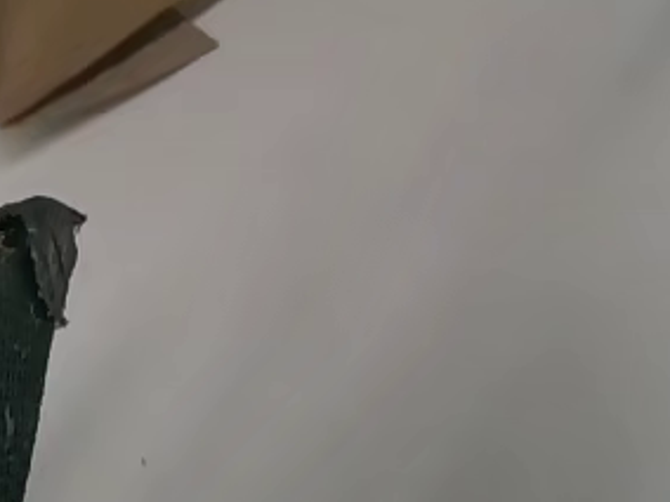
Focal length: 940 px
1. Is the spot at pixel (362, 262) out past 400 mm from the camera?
no
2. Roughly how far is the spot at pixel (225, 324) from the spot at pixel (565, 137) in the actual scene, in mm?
89
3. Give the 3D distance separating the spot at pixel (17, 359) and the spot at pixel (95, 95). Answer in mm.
145
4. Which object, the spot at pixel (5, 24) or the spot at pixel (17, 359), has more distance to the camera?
spot at pixel (5, 24)
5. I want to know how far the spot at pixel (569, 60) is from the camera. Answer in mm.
228
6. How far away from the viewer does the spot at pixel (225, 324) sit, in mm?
185
